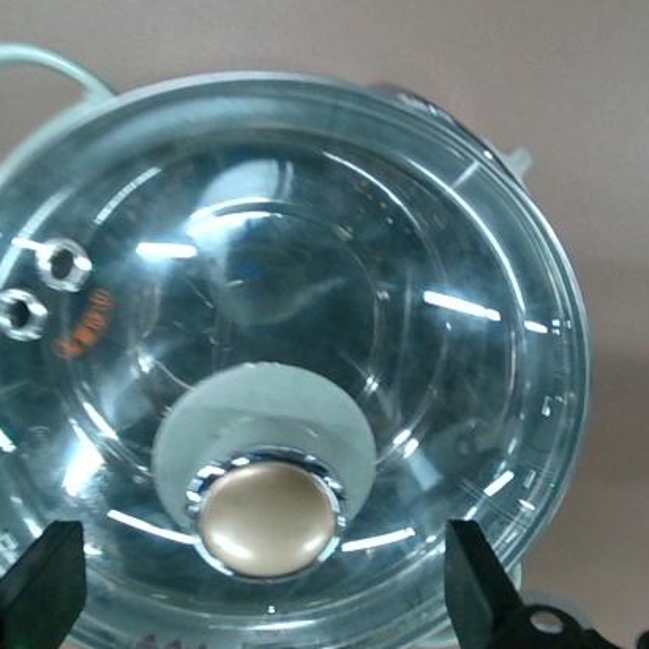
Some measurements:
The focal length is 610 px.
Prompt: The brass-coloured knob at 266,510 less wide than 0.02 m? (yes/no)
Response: no

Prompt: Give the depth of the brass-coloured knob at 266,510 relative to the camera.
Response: 17 cm

